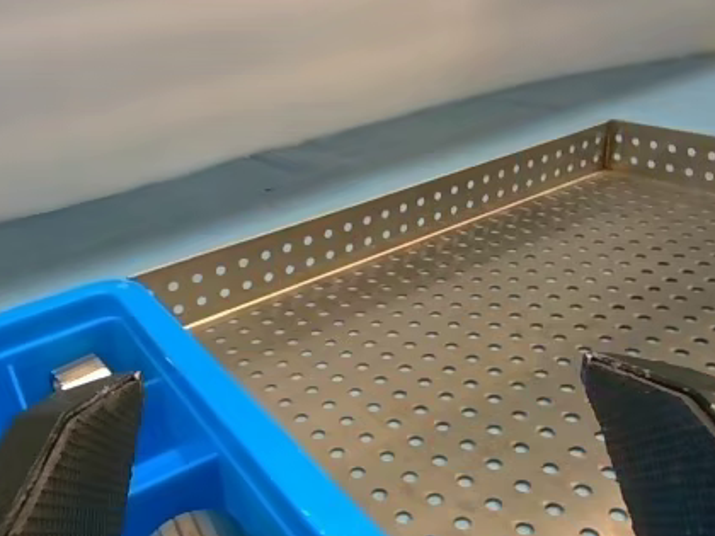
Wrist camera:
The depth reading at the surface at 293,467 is eighteen centimetres.
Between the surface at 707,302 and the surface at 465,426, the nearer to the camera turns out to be the surface at 465,426.
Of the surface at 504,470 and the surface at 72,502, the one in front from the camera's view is the surface at 72,502.
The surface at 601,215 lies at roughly forty-seven centimetres from the camera.
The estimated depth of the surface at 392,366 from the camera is thirty-three centimetres.
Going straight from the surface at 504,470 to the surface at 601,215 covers twenty-six centimetres.
